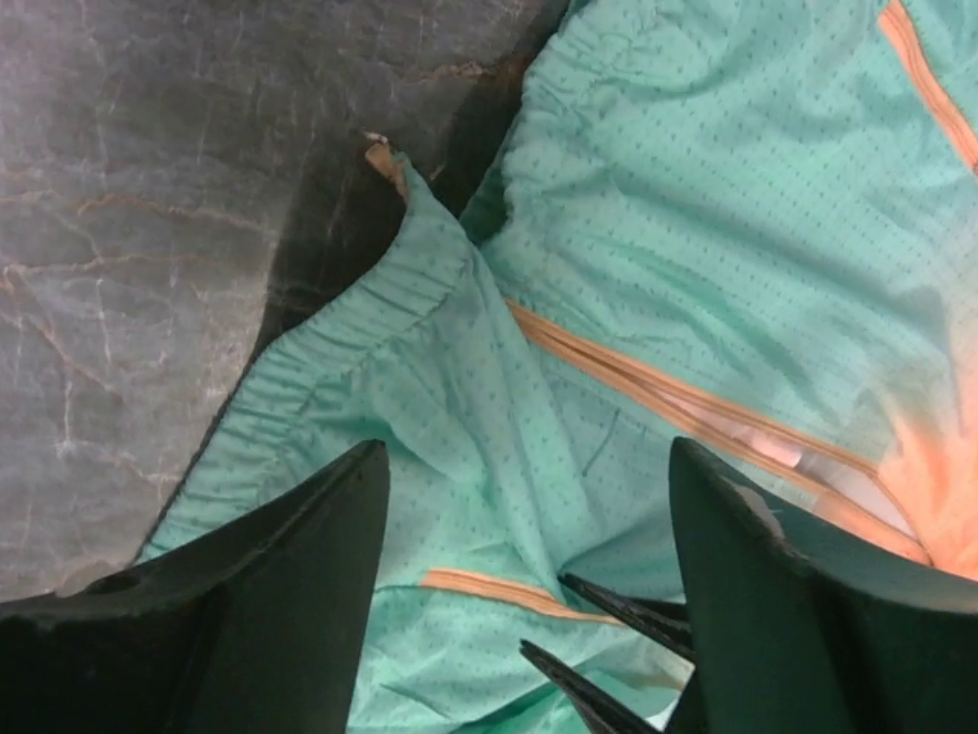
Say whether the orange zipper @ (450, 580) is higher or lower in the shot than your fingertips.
lower
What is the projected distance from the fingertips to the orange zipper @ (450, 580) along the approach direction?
0.022 m
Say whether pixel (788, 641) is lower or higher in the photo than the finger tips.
lower
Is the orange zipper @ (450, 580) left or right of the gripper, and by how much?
0.032 m to the left
